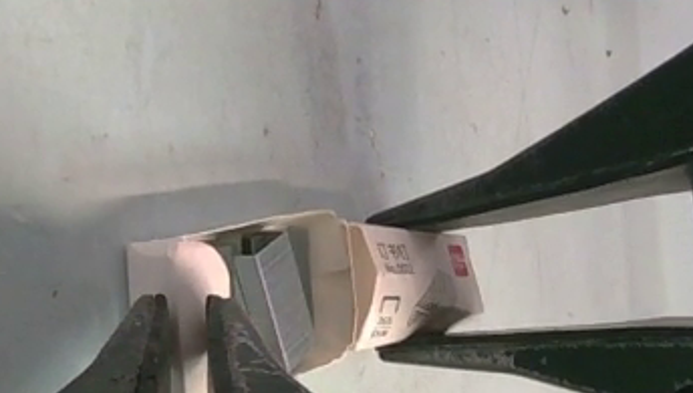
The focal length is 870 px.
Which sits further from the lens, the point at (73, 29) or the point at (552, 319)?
Of the point at (552, 319) and the point at (73, 29), the camera is farther from the point at (552, 319).
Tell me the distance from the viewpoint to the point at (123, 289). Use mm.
From the lens, the point at (123, 289) is about 153 millimeters away.
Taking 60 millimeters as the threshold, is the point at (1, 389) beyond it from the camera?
yes
